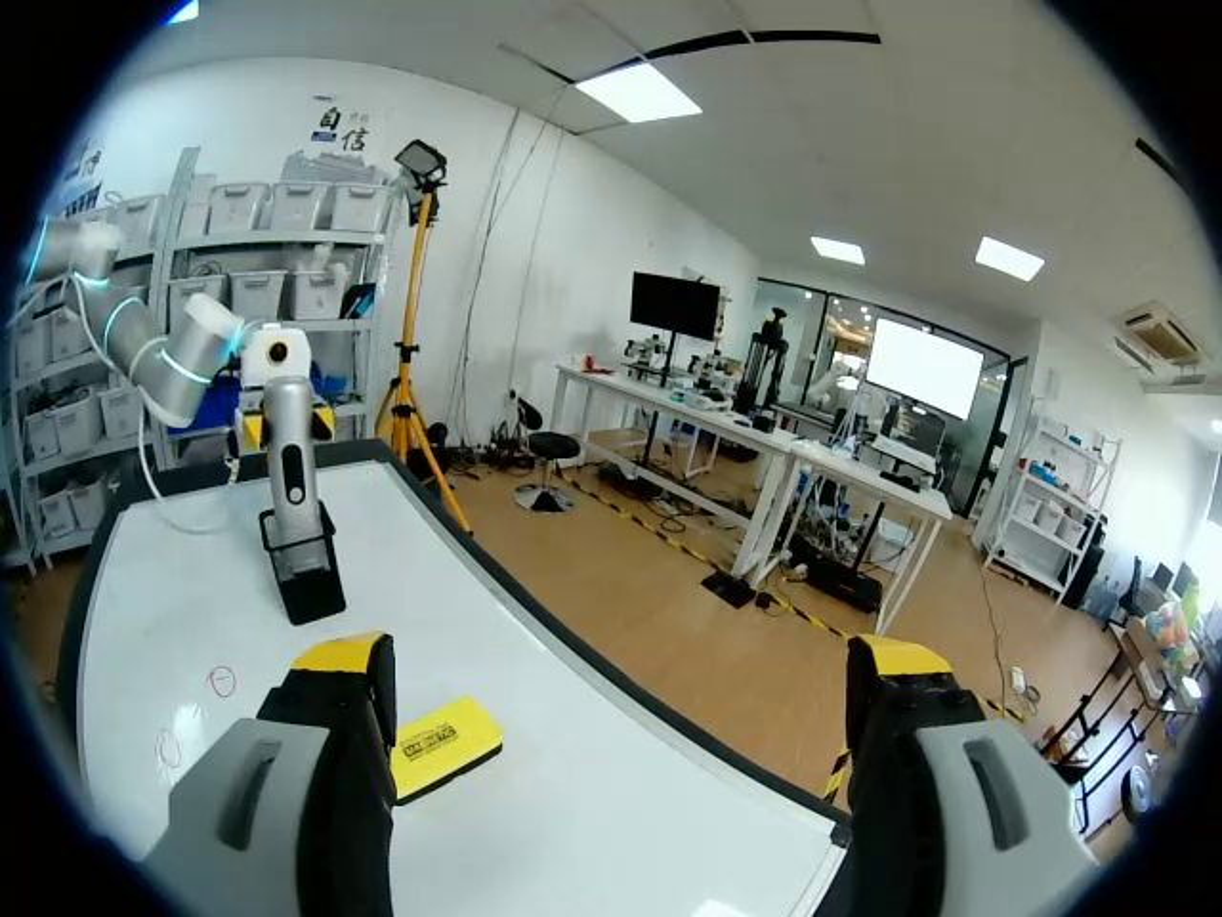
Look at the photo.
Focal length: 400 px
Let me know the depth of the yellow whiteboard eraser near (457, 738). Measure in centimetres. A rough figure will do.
Approx. 23cm

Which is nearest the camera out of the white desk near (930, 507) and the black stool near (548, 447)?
The white desk

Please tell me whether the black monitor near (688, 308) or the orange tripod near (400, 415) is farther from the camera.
The black monitor

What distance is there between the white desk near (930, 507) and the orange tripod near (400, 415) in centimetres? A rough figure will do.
Approx. 237cm

